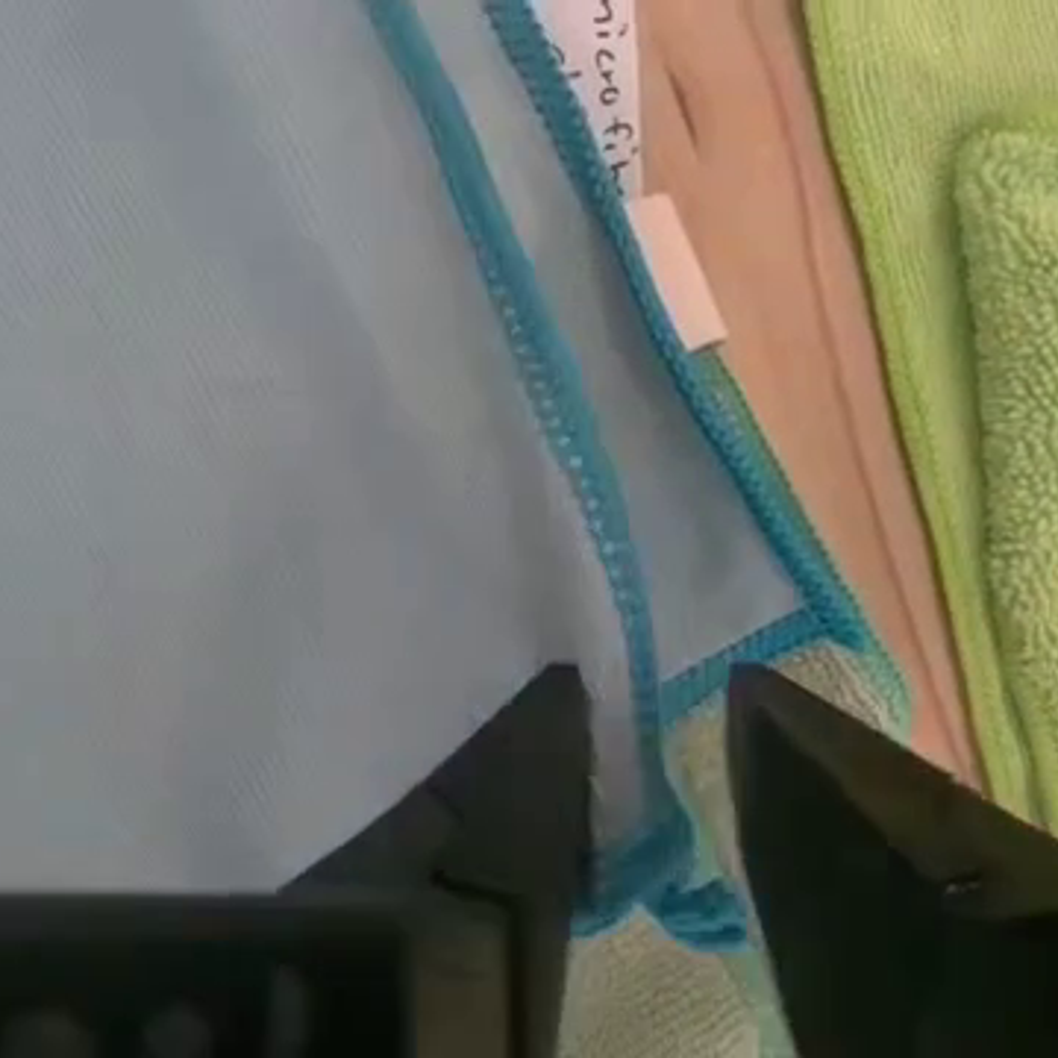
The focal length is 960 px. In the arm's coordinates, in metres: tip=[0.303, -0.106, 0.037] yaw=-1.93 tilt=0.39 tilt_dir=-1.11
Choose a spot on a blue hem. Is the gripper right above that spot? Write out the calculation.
Blue hem: at (612, 556)
Spot straight below the gripper: (549, 631)
Error right in the picture ≈ 0.009 m
Error up in the picture ≈ 0.012 m
Picture right, in the arm's axes = (cos(yaw), sin(yaw)) = (cos(-1.93), sin(-1.93)) = (-0.352, -0.936)
Picture up, in the arm's axes = (-sin(yaw), cos(yaw)) = (0.936, -0.352)
Move = error right × picture right + error up × picture up = 0.009 × (-0.352, -0.936) + 0.012 × (0.936, -0.352) = (0.008, -0.013) m
Target = tip + move = (0.303, -0.106) + (0.008, -0.013) = (0.311, -0.119) m
Distance to move = √(0.008² + (-0.013)²) = 0.015 m
Lined up (within 0.02 m)? 0.015 < 0.02, so yes
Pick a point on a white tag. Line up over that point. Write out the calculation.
White tag: at (633, 148)
Spot straight below the gripper: (549, 631)
Error right in the picture ≈ 0.013 m
Error up in the picture ≈ 0.076 m
Picture right, in the arm's axes = (cos(yaw), sin(yaw)) = (cos(-1.93), sin(-1.93)) = (-0.352, -0.936)
Picture up, in the arm's axes = (-sin(yaw), cos(yaw)) = (0.936, -0.352)
Move = error right × picture right + error up × picture up = 0.013 × (-0.352, -0.936) + 0.076 × (0.936, -0.352) = (0.067, -0.039) m
Target = tip + move = (0.303, -0.106) + (0.067, -0.039) = (0.370, -0.145) m
Distance to move = √(0.067² + (-0.039)²) = 0.078 m
Lined up before the move (within 0.02 m)? 0.078 ≥ 0.02, so no
